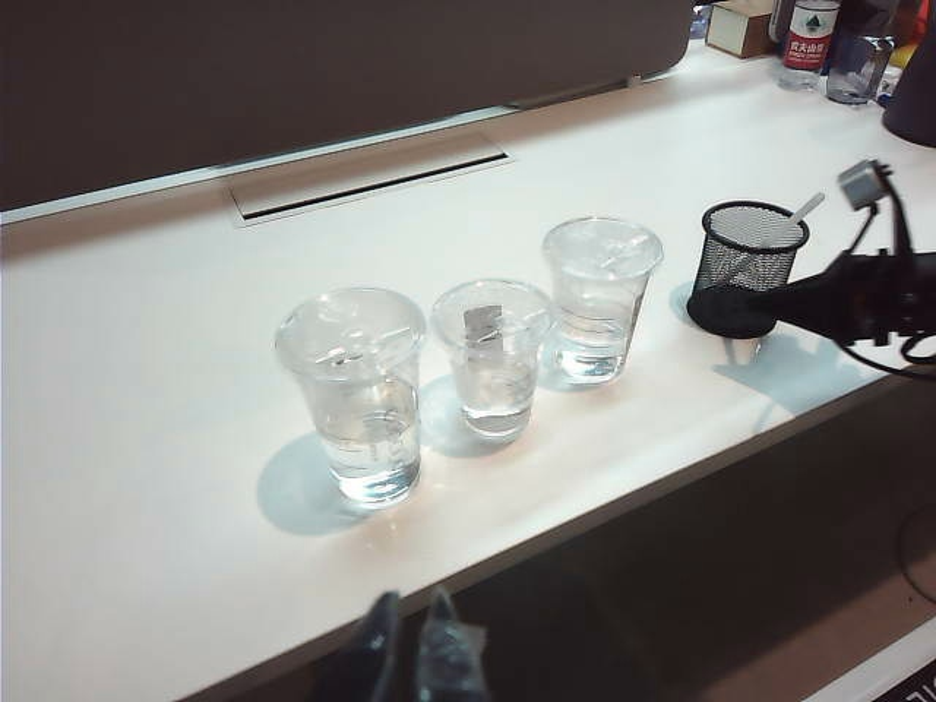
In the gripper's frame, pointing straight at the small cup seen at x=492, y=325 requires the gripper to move down.
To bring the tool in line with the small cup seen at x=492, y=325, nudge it right.
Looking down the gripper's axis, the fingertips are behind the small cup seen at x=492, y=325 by 37.7 centimeters.
